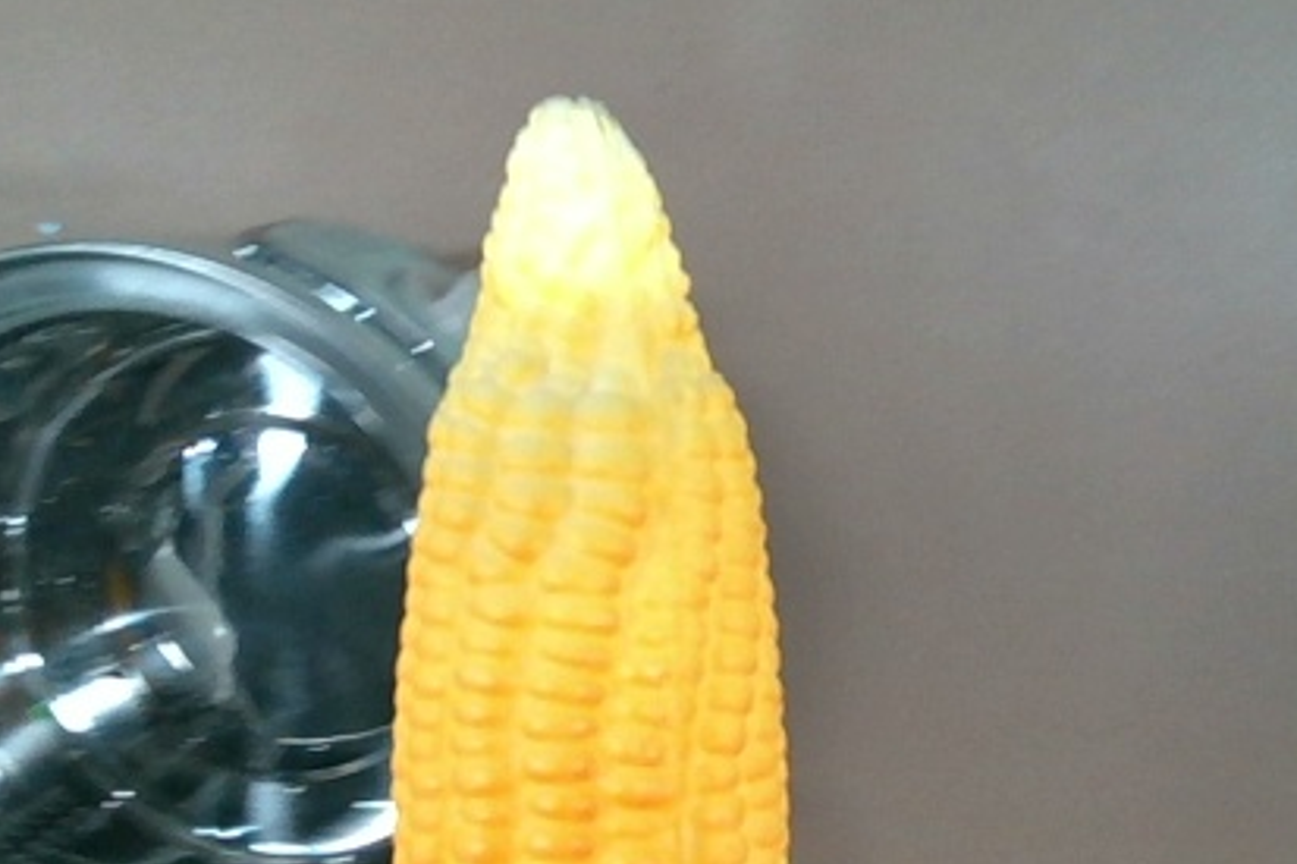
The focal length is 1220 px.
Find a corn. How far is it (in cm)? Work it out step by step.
Pixel: (591, 692)
Edges: (398, 720), (781, 709)
Size in the image = sqrt((781 - 398)**2 + (720 - 709)**2) = 383 px
Actual size ~ 4.1 cm
Distance = focal length * actual size / size in the image = 1220 * 4.1 / 383 = 13.1 cm
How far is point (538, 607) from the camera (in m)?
0.122
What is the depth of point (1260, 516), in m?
0.410
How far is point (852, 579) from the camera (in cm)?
43.5
